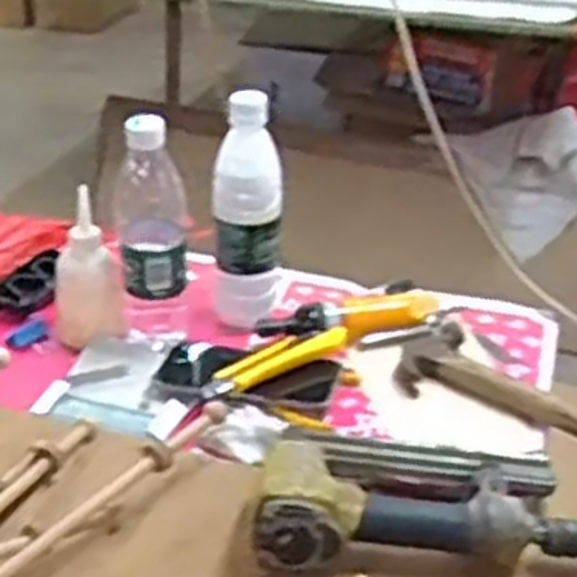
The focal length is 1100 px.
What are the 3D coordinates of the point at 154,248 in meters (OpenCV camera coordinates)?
(-0.117, -0.035, 0.958)

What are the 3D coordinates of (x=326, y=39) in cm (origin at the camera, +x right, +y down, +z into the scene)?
(6.6, -43.7, 197.1)

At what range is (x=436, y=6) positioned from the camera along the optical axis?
1711mm

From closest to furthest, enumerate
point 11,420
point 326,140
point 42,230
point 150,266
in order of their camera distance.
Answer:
point 11,420
point 150,266
point 42,230
point 326,140

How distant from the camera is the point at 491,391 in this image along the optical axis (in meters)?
0.952

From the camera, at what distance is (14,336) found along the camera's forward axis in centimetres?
98.7

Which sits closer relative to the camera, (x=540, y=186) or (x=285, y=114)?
(x=540, y=186)

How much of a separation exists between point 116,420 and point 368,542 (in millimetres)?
256

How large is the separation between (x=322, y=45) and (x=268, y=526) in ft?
4.604

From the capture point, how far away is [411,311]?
3.376 ft

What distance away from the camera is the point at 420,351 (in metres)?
0.979

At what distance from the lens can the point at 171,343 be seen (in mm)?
998

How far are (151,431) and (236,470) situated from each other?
8.4cm

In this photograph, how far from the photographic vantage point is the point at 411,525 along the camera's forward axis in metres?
0.756

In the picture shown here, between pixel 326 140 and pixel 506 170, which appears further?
pixel 326 140

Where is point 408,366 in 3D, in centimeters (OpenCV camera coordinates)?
(10.4, 6.9, 96.7)

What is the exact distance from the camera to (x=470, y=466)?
0.837 m

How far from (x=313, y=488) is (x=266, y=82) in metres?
1.531

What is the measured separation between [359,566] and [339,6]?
4.270ft

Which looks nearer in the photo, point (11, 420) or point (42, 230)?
point (11, 420)

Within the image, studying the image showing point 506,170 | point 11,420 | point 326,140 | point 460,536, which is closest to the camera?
point 460,536

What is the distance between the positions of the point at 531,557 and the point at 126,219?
0.441 metres

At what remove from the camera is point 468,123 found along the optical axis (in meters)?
2.124
